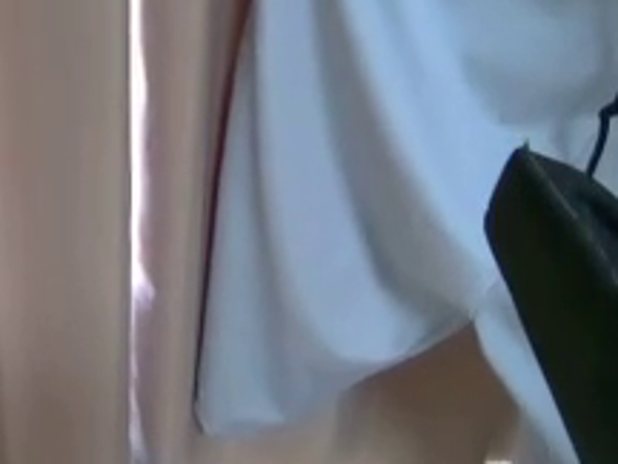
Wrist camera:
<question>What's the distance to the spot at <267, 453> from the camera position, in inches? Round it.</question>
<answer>42 in</answer>
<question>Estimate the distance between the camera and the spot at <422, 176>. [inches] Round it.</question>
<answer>27 in</answer>
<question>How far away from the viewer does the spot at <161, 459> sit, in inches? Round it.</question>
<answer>39 in</answer>
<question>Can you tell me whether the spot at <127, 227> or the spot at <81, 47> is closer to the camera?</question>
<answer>the spot at <81, 47></answer>
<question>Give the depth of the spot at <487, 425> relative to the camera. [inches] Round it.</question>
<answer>43 in</answer>
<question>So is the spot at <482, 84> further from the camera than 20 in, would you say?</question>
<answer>yes</answer>
